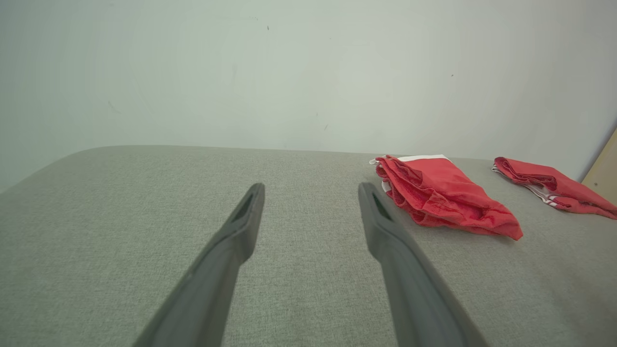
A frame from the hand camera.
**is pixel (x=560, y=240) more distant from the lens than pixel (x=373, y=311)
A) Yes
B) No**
A

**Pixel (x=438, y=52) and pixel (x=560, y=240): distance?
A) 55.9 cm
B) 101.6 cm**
A

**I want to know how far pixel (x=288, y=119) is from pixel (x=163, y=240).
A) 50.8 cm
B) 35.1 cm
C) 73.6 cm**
A

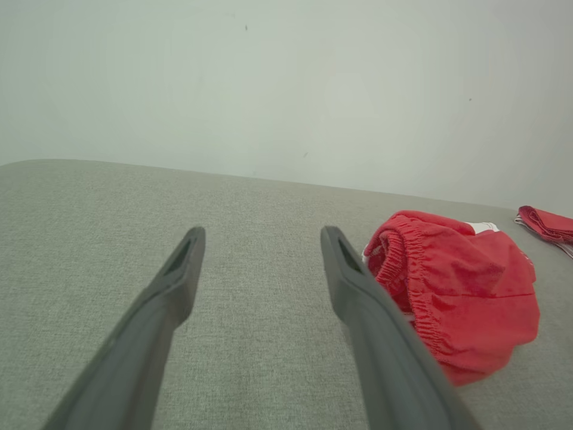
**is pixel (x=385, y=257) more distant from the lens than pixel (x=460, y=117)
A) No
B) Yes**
A

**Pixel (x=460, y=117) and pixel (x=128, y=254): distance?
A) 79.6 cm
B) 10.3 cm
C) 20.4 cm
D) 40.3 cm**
A

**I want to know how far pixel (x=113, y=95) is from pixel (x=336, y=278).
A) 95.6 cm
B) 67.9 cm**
B

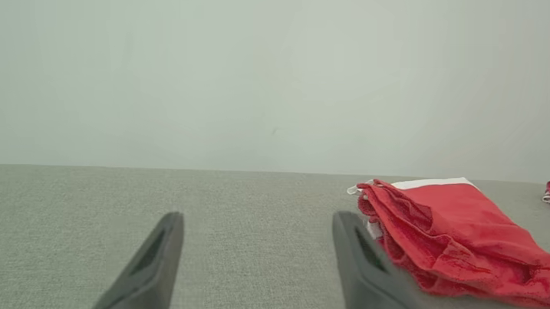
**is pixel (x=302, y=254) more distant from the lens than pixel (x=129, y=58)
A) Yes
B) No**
B

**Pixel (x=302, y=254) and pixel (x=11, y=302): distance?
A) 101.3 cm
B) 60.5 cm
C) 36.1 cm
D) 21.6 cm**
D

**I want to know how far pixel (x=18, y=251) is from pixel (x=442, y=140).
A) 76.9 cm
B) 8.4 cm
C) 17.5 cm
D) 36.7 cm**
A

